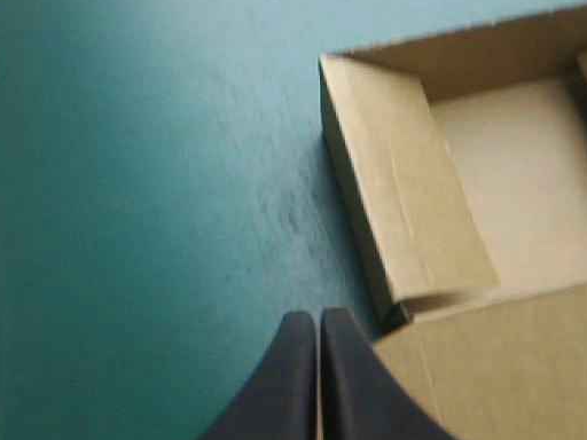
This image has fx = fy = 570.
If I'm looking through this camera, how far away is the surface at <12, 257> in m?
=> 0.419
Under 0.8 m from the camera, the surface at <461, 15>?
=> yes
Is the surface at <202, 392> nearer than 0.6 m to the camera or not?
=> yes
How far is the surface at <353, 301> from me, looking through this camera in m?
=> 0.410
